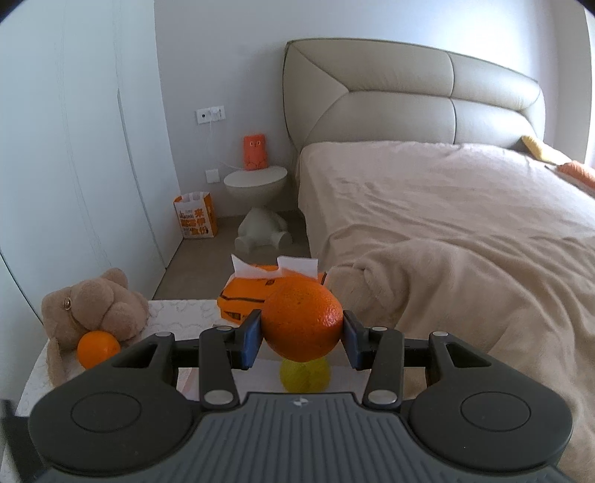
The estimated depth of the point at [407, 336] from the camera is twenty-six centimetres.
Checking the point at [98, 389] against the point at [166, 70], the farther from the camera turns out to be the point at [166, 70].
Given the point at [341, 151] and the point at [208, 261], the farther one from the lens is the point at [208, 261].
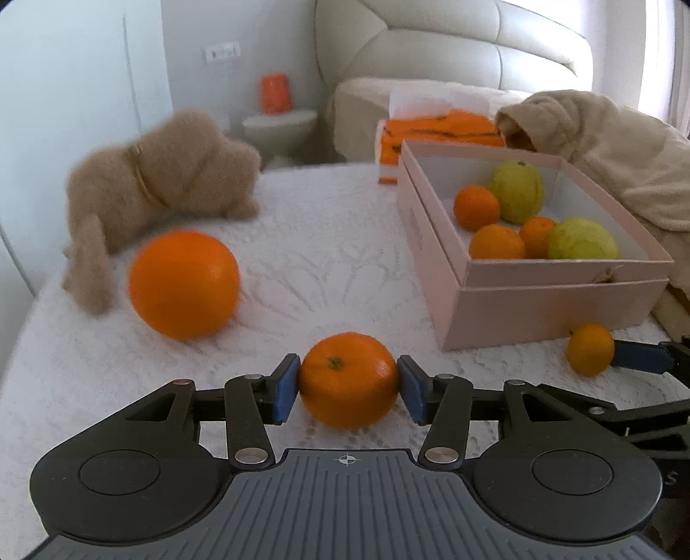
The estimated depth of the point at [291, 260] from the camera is twenty-six centimetres.
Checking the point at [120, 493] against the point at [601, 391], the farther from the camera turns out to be the point at [601, 391].
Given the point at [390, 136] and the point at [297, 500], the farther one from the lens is the point at [390, 136].
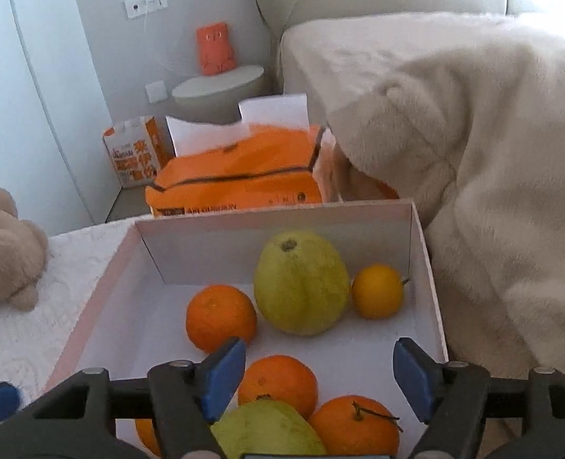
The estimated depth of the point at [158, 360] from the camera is twenty-five centimetres.
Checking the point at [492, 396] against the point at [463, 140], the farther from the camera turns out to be the point at [463, 140].
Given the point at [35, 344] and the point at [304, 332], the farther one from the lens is the point at [35, 344].
